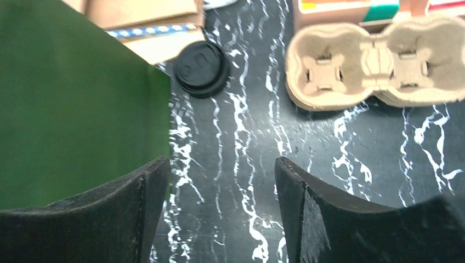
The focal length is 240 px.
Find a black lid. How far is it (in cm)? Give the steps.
Pixel: (202, 67)
Opposite edges: (187, 46), (217, 92)
Apparent size = √((217 − 187)² + (92 − 46)²) = 55 px
True size ≈ 8.4 cm
Distance from the camera = focal length × true size ÷ apparent size = 240 × 8.4 ÷ 55 = 36.7 cm
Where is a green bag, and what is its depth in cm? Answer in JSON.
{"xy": [84, 94], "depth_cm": 20.9}
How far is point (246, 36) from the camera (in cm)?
39.2
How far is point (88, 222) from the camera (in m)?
0.065
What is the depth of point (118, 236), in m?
0.082
